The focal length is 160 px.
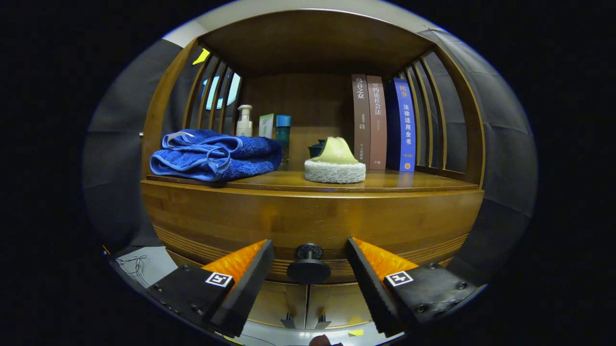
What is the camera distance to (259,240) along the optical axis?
135 mm

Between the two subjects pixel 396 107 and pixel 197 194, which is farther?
pixel 396 107

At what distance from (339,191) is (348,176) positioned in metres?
0.030

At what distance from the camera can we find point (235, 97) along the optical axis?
41.6 centimetres

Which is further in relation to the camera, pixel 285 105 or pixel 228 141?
pixel 285 105

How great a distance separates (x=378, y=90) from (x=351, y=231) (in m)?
0.354

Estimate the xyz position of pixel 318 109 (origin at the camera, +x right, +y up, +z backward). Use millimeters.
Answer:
(20, 254, -453)

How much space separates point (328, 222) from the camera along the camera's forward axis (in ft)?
0.436

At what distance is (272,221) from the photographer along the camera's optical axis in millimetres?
132

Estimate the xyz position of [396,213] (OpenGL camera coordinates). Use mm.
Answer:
(81, -37, -132)

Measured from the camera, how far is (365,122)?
1.018 ft

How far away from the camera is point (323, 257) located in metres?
0.137

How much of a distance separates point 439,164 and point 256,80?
61.8 centimetres

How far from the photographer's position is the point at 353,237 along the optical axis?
13.5cm

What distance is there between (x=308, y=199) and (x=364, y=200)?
0.048m

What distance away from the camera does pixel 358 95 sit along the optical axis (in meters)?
0.298

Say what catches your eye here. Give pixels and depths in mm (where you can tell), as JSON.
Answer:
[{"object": "folded blue towel", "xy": [216, 154], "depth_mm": 154}, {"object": "drawer", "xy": [308, 218], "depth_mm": 132}, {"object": "pump bottle", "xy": [244, 121], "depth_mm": 363}, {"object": "countertop", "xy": [409, 181]}]

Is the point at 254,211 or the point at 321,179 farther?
the point at 321,179
